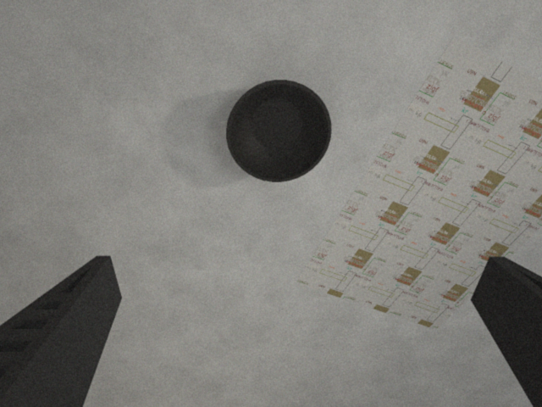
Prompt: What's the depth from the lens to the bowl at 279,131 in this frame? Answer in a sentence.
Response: The bowl at 279,131 has a depth from the camera of 32.4 cm.

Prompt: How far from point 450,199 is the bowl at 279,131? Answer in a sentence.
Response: The distance separating the bowl at 279,131 and point 450,199 is roughly 19.9 cm.

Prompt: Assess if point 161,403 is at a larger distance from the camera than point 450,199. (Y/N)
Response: Y

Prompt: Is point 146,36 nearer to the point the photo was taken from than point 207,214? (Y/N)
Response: Y

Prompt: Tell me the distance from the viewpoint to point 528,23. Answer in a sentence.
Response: Along the camera's viewing axis, point 528,23 is 29.4 cm out.

